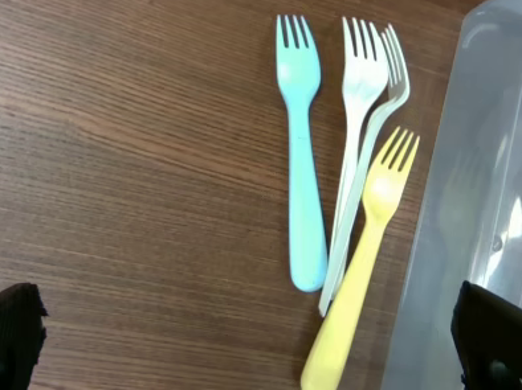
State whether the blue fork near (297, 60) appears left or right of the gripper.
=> Easy: right.
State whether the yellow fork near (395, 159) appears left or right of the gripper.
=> Easy: right.
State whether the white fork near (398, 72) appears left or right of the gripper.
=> Easy: right.
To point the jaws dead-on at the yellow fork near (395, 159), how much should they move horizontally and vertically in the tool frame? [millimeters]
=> Go 88 mm right and 46 mm down.
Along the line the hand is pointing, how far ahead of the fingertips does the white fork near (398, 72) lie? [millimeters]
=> Around 174 mm to go.
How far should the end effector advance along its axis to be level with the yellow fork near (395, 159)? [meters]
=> 0.161 m or so.
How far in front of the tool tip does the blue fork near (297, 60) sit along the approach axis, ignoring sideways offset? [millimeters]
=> Roughly 170 mm.
